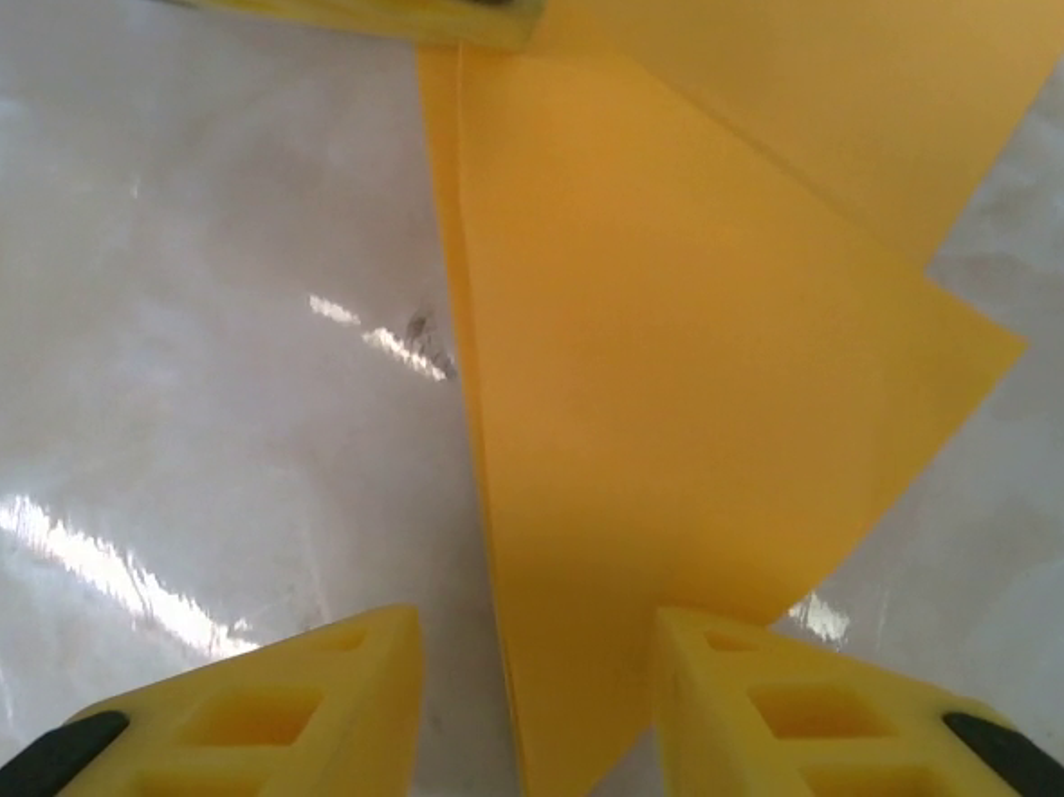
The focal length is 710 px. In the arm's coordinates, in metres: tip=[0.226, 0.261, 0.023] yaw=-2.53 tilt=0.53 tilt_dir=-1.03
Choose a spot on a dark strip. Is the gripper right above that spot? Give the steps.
Dark strip: pixel (67, 751)
Where the gripper would land: (535, 618)
Gap right in the image: about -0.040 m
Gap up in the image: about 0.002 m
Image right, in the arm's axes = (cos(yaw), sin(yaw)) = (cos(-2.53), sin(-2.53)) = (-0.819, -0.574)
Image up, in the arm's axes = (-sin(yaw), cos(yaw)) = (0.574, -0.819)
Move = gap right * image right + gap up * image up = -0.040 * (-0.819, -0.574) + 0.002 * (0.574, -0.819) = (0.034, 0.021) m
Target = tip + move = (0.226, 0.261) + (0.034, 0.021) = (0.260, 0.282) m
Length of the move = sqrt(0.034^2 + 0.021^2) = 0.040 m
Lined up (within 0.02 m)? 0.040 >= 0.02, so no
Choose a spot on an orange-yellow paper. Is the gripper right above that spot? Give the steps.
Orange-yellow paper: pixel (880, 58)
Where the gripper would land: (535, 618)
Gap right in the image: about 0.058 m
Gap up in the image: about 0.089 m
Image right, in the arm's axes = (cos(yaw), sin(yaw)) = (cos(-2.53), sin(-2.53)) = (-0.819, -0.574)
Image up, in the arm's axes = (-sin(yaw), cos(yaw)) = (0.574, -0.819)
Move = gap right * image right + gap up * image up = 0.058 * (-0.819, -0.574) + 0.089 * (0.574, -0.819) = (0.004, -0.106) m
Target = tip + move = (0.226, 0.261) + (0.004, -0.106) = (0.230, 0.155) m
Length of the move = sqrt(0.004^2 + (-0.106)^2) = 0.106 m
Lined up (within 0.02 m)? 0.106 >= 0.02, so no
